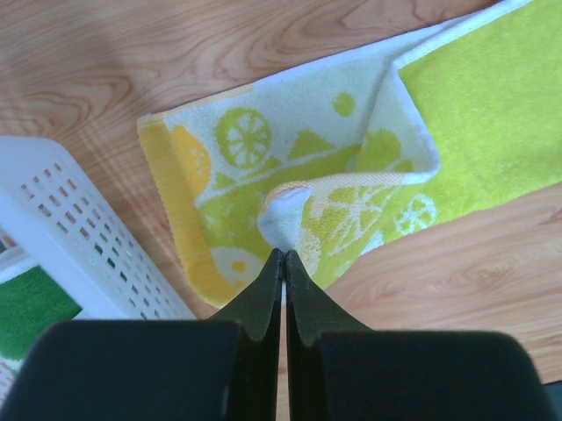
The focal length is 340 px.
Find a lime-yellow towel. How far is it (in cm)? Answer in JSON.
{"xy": [354, 149], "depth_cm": 22.1}
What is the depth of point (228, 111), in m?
0.208
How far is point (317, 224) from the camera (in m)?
0.151
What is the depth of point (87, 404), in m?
0.029
